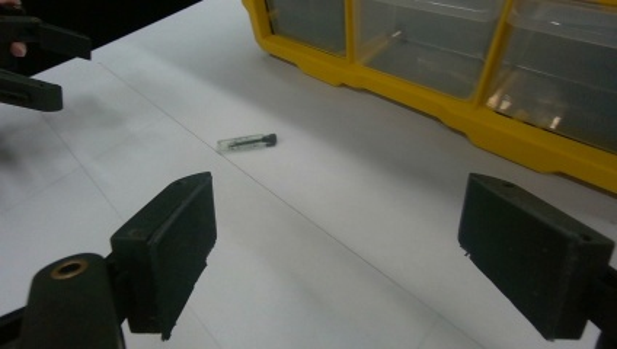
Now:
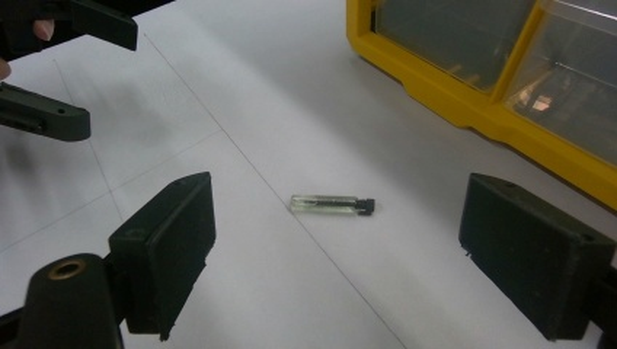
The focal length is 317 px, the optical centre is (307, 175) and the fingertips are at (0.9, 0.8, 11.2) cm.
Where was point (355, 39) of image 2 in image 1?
[262, 41]
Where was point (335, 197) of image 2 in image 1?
[248, 136]
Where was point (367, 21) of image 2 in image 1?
[267, 27]
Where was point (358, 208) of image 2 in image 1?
[265, 141]
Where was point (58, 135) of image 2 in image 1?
[40, 106]
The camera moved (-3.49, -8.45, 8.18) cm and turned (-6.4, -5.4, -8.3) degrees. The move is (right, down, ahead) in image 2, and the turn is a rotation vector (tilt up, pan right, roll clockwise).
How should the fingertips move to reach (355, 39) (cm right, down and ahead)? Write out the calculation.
Same point in image 1: (262, 41)
Lens distortion: small
Corrected for the turn = (262, 41) rotated by (6.4, 5.4, 8.3) degrees = (314, -5)
Disparity in y = -5 - 39 = -44 px
Pixels from centre = -5 - 175 = -180 px
Depth = (focal length × move down - pixels from centre × move ahead) / disparity = (317 × (-8.45) - (-180) × 8.18) / (-44) = (-2678.65 - (-1472.4)) / (-44) = -1206.25 / (-44) = 27.4 cm
Right of the camera = (x - centre x) × depth / focal length = (355 - 307) × 27.4 / 317 = 4.1 cm
Down from the camera = (y - centre y) × depth / focal length = (39 - 175) × 27.4 / 317 = -11.8 cm
From the fingertips = (right, down, depth) - fingertips = (4.1, -11.8, 27.4) - (0.9, 0.8, 11.2) = (3.2, -12.6, 16.2) cm
Between the fingers? no
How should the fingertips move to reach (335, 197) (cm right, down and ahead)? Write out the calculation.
Same point in image 1: (248, 136)
Lens distortion: small
Corrected for the turn = (248, 136) rotated by (6.4, 5.4, 8.3) degrees = (286, 94)
Disparity in y = 94 - 197 = -103 px
Pixels from centre = 94 - 175 = -81 px
Depth = (focal length × move down - pixels from centre × move ahead) / disparity = (317 × (-8.45) - (-81) × 8.18) / (-103) = (-2678.65 - (-662.58)) / (-103) = -2016.07 / (-103) = 19.6 cm
Right of the camera = (x - centre x) × depth / focal length = (335 - 307) × 19.6 / 317 = 1.7 cm
Down from the camera = (y - centre y) × depth / focal length = (197 - 175) × 19.6 / 317 = 1.4 cm
From the fingertips = (right, down, depth) - fingertips = (1.7, 1.4, 19.6) - (0.9, 0.8, 11.2) = (0.8, 0.6, 8.4) cm
Between the fingers? no
